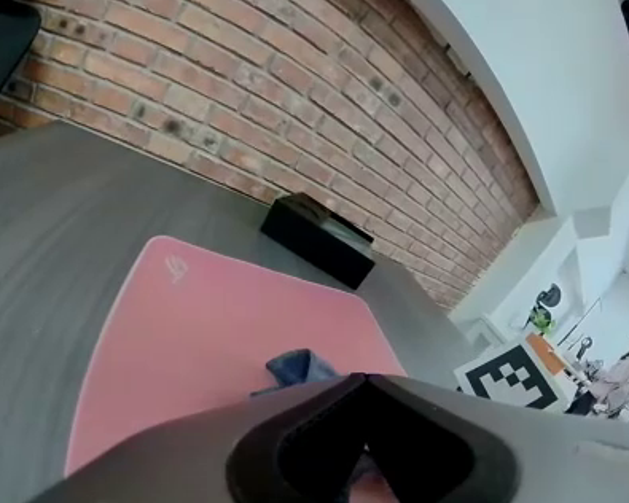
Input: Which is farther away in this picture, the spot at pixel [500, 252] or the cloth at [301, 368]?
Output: The spot at pixel [500, 252]
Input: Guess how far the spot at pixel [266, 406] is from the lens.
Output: 2.8 in
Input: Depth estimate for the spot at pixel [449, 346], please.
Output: 20.5 in
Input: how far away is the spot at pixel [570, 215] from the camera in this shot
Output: 32.5 in
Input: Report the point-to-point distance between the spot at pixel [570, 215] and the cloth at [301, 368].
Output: 59.6 in
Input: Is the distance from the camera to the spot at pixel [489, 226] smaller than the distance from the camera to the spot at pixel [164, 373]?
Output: No
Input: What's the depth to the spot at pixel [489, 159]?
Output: 30.0 in
